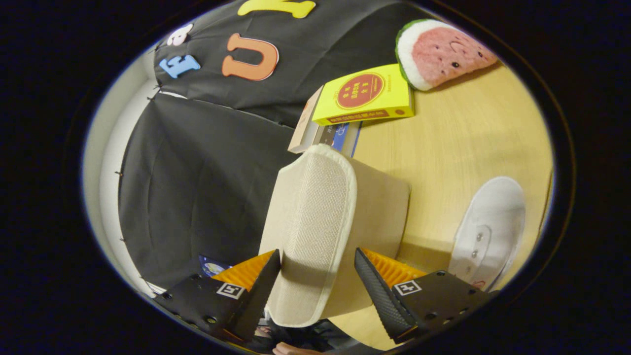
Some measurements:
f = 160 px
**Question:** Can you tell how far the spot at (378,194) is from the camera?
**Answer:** The spot at (378,194) sits about 0.171 m away.

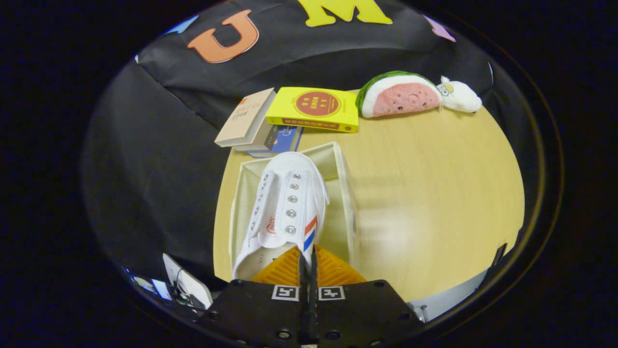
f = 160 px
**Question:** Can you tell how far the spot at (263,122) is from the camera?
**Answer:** The spot at (263,122) sits about 0.441 m away.

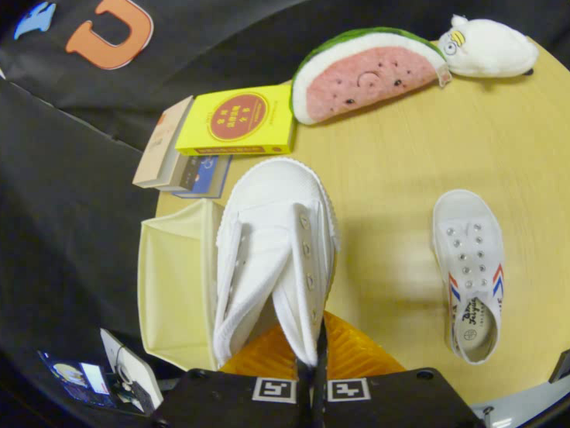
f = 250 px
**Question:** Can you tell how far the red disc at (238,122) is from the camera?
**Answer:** The red disc at (238,122) sits about 0.479 m away.

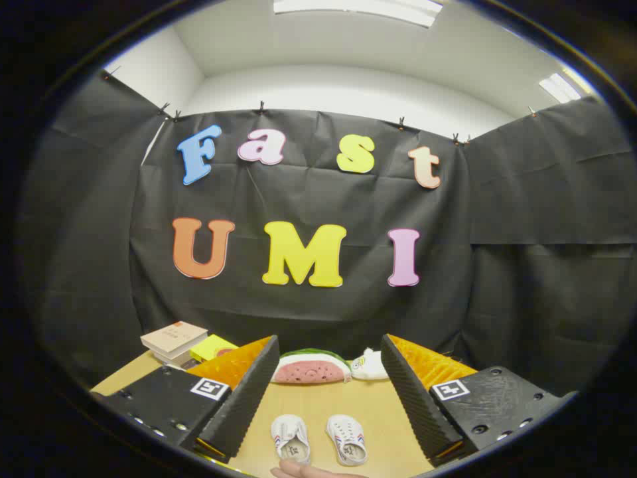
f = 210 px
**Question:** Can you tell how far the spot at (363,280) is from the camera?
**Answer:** The spot at (363,280) sits about 0.904 m away.

